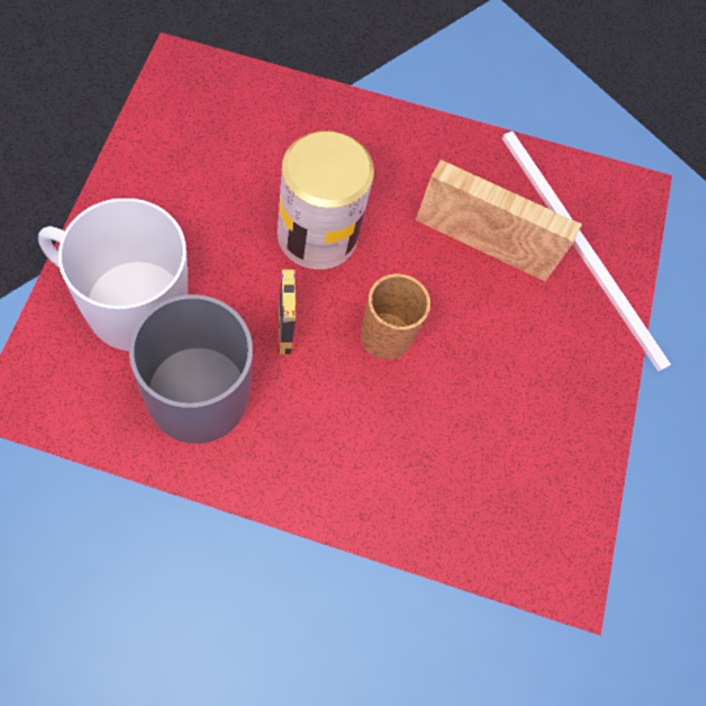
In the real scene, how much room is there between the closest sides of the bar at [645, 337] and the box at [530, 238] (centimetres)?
2.9 centimetres
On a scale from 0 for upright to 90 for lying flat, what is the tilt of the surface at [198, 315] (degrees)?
1 degree
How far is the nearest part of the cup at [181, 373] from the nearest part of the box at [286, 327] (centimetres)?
3.4 centimetres
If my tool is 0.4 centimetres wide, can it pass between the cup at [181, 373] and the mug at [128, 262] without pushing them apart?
yes
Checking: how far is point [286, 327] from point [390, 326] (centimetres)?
8.2 centimetres
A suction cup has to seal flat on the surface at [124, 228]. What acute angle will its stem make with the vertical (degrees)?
87 degrees
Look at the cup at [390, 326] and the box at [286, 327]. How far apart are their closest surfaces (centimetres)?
5.9 centimetres
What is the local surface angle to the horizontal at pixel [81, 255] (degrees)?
87 degrees
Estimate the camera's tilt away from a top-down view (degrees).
24 degrees
